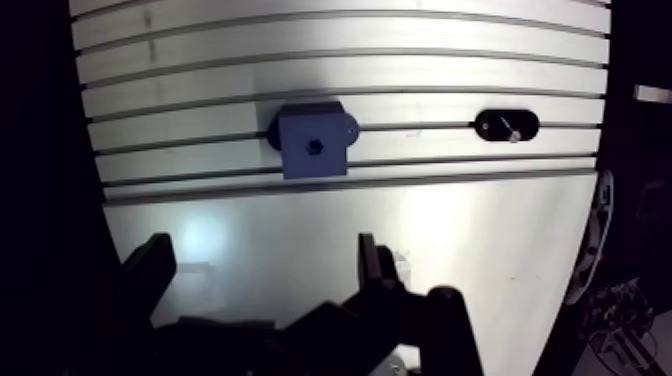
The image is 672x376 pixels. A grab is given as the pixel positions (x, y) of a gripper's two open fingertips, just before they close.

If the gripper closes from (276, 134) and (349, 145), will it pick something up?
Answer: Yes

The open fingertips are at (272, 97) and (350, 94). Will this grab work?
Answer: No

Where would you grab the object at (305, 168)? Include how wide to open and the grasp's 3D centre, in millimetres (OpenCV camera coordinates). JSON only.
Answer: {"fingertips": [[276, 141], [351, 136]], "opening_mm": 90, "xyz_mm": [-21, -71, 456]}

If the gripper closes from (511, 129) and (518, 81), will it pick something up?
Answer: No

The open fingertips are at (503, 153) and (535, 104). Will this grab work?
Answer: No

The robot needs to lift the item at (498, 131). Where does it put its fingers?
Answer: [[505, 153], [514, 103]]

